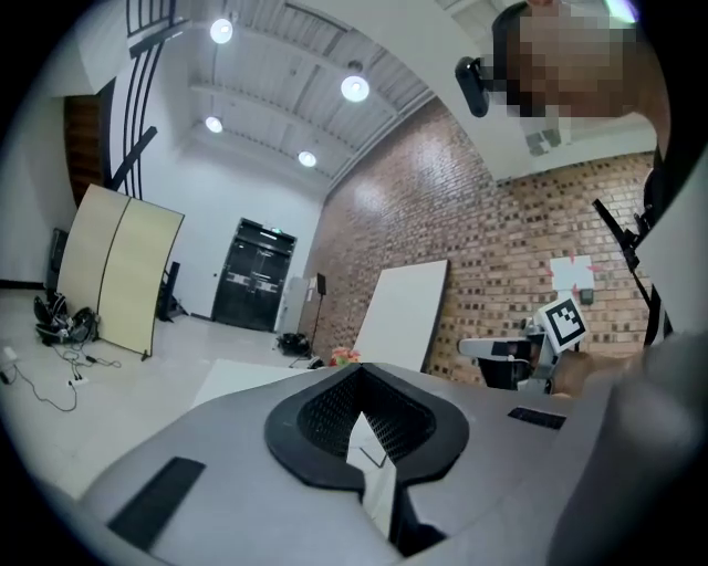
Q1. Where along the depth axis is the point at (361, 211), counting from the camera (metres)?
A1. The depth is 3.279 m.

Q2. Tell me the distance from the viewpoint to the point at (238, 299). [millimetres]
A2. Estimated at 4483 mm.

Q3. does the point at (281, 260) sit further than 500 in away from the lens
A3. No

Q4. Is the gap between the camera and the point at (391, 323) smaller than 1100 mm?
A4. No

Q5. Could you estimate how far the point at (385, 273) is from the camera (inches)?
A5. I'd say 81.1 in.

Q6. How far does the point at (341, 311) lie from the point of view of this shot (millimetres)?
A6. Roughly 2833 mm.

